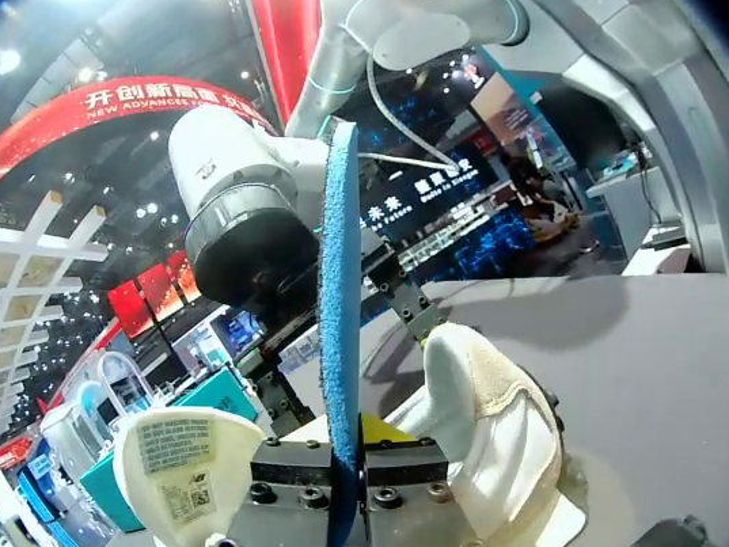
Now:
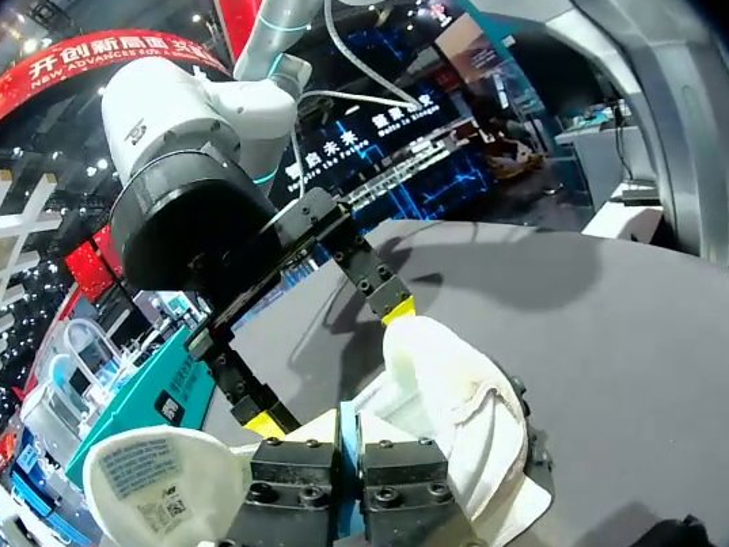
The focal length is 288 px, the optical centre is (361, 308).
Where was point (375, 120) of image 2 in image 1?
[417, 185]
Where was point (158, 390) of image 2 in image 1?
hidden
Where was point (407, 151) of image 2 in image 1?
[449, 217]
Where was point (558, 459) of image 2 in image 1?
[595, 479]
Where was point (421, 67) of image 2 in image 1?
[459, 131]
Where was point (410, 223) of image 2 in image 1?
[452, 284]
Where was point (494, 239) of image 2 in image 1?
[530, 291]
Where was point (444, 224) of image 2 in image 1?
[484, 283]
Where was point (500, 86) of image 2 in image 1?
[533, 145]
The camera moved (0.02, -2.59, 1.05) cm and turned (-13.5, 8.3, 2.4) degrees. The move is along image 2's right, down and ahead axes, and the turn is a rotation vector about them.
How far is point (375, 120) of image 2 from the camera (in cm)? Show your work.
In image 1: (417, 185)
Lens distortion: too large to triangulate
Depth by eye: about 200.0 cm
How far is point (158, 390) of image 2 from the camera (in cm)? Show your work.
In image 1: hidden, so can't triangulate
Depth by eye: about 37.9 cm
